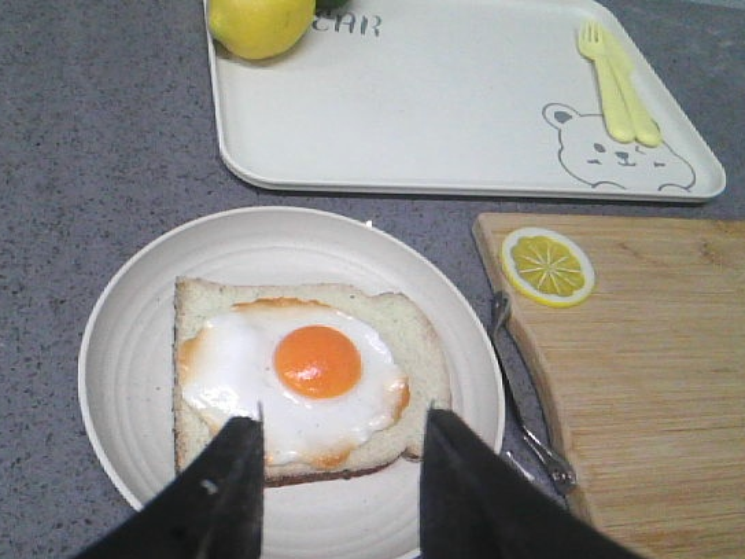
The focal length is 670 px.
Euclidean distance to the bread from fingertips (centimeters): 24
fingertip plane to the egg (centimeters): 19
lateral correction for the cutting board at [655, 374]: right
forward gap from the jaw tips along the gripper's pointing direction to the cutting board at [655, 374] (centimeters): 24
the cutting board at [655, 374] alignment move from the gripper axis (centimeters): right 18 / down 10
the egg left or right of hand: left
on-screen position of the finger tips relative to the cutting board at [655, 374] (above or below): below
